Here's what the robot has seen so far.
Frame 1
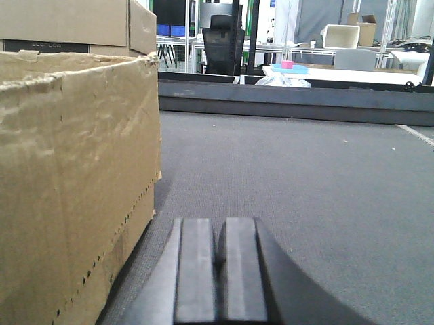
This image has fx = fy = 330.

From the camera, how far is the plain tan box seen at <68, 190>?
Around 0.167 meters.

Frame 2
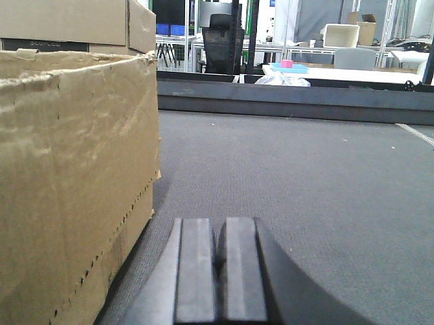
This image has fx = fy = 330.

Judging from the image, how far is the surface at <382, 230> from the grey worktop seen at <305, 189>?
About 0.127 meters apart.

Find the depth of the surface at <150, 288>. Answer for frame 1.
I'd estimate 0.078 meters.

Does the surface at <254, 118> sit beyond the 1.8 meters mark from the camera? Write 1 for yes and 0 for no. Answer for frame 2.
0

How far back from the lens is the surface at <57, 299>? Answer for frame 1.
Around 0.188 meters.

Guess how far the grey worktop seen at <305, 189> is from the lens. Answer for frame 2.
I'd estimate 0.518 meters.

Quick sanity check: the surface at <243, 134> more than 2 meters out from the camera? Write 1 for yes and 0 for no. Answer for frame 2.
0

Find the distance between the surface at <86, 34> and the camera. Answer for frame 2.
The camera is 0.849 meters from the surface at <86, 34>.

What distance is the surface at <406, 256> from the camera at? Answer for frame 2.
That's 0.367 meters.

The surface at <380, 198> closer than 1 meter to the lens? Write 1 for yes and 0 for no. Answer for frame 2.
1

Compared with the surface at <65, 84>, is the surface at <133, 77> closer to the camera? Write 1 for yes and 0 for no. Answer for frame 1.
0

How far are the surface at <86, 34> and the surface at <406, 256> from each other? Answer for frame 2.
Straight line: 0.827 meters.

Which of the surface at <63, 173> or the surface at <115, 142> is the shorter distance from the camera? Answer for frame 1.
The surface at <63, 173> is nearer.

